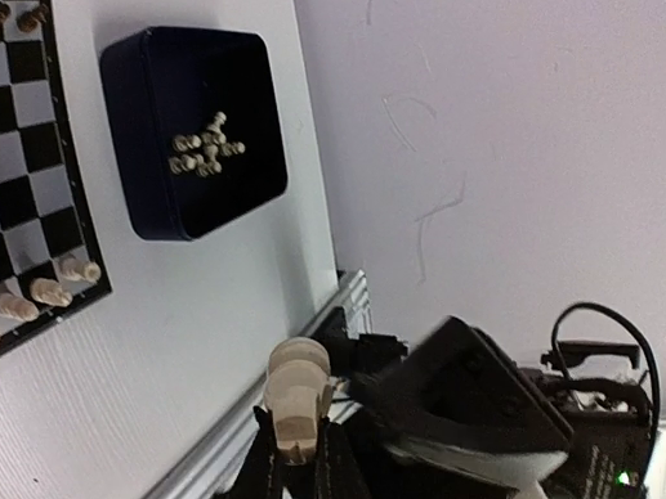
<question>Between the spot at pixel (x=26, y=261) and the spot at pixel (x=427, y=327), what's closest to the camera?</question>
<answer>The spot at pixel (x=26, y=261)</answer>
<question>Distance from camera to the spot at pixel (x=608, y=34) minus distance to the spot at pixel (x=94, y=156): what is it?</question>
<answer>17.7 centimetres</answer>
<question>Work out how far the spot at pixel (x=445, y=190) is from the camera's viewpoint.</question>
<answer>67.7 centimetres</answer>
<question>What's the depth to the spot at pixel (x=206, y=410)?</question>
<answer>45.0 centimetres</answer>
